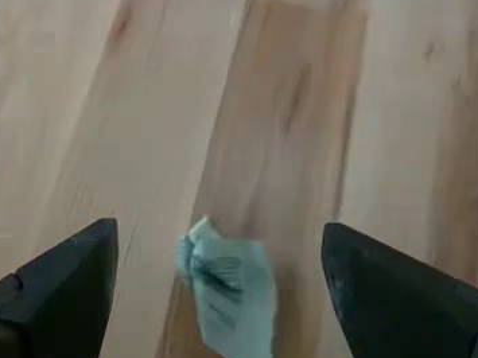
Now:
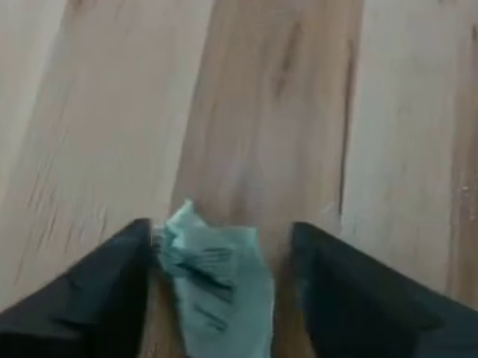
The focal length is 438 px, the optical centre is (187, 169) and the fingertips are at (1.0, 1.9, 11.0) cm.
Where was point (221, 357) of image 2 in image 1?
[230, 348]
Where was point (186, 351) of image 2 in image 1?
[202, 341]
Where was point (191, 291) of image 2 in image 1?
[207, 292]
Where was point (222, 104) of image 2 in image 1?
[238, 135]
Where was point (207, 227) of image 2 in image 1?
[221, 239]
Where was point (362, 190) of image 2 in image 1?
[355, 216]
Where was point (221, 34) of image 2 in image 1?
[240, 74]
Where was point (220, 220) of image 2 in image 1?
[232, 233]
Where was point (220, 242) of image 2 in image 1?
[231, 253]
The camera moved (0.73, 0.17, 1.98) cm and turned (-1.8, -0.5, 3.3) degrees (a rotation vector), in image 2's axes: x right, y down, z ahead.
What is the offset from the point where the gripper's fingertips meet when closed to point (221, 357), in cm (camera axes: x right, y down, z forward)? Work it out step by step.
Same point in image 1: (230, 348)
Lens distortion: small
Without the rotation = (230, 348) rotated by (1.8, 0.5, -3.3) degrees = (243, 329)
Parallax in y = 329 − 357 = -28 px
Pixels from centre = 329 − 169 = 160 px
Depth = (focal length × move down − pixels from centre × move ahead) ÷ parallax = (438 × 0.17 − 160 × 1.98) ÷ (-28) = (74.46 − 316.8) ÷ (-28) = -242.34 ÷ (-28) = 8.7 cm
Right of the camera = (x − centre x) × depth ÷ focal length = (221 − 187) × 8.7 ÷ 438 = 0.7 cm
Down from the camera = (y − centre y) × depth ÷ focal length = (357 − 169) × 8.7 ÷ 438 = 3.7 cm
From the fingertips = (right, down, depth) − fingertips = (0.7, 3.7, 8.7) − (1.0, 1.9, 11.0) = (-0.3, 1.8, -2.3) cm
Would the fingertips close on that exact spot? maybe
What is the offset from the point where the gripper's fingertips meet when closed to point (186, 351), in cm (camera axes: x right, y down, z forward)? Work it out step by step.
Same point in image 1: (202, 341)
Lens distortion: small
Without the rotation = (202, 341) rotated by (1.8, 0.5, -3.3) degrees = (215, 324)
Parallax in x = 215 − 186 = 29 px
Pixels from centre = 215 − 187 = 28 px
Depth = (focal length × move right − pixels from centre × move ahead) ÷ parallax = (438 × 0.73 − 28 × 1.98) ÷ 29 = (319.74 − 55.44) ÷ 29 = 264.3 ÷ 29 = 9.1 cm
Right of the camera = (x − centre x) × depth ÷ focal length = (186 − 187) × 9.1 ÷ 438 = 0.0 cm
Down from the camera = (y − centre y) × depth ÷ focal length = (351 − 169) × 9.1 ÷ 438 = 3.8 cm
From the fingertips = (right, down, depth) − fingertips = (0.0, 3.8, 9.1) − (1.0, 1.9, 11.0) = (-1.0, 1.9, -1.9) cm
Would the fingertips close on that exact spot? maybe
